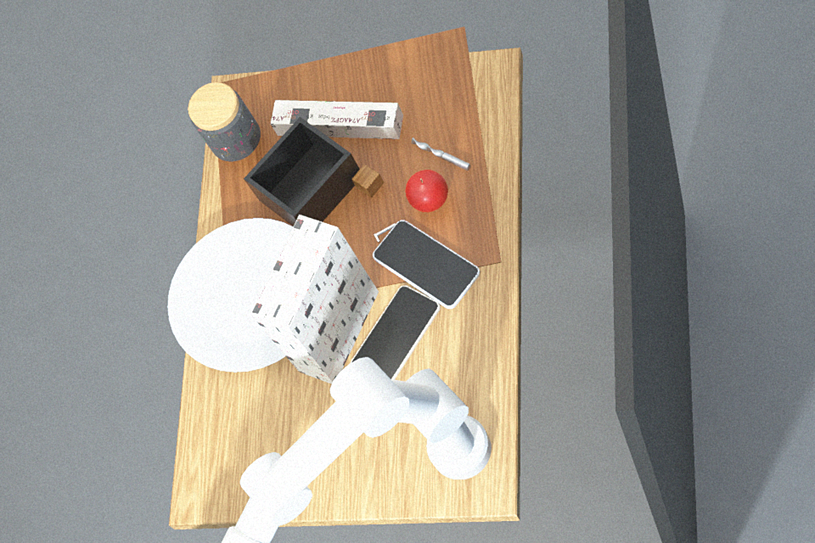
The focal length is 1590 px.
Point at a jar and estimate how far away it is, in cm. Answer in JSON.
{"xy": [224, 121], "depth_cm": 240.0}
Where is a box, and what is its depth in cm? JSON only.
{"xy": [316, 299], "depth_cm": 215.9}
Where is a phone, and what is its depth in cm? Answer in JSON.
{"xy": [399, 330], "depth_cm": 231.5}
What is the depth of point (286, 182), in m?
2.462
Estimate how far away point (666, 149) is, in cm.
257.5
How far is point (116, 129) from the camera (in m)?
3.387
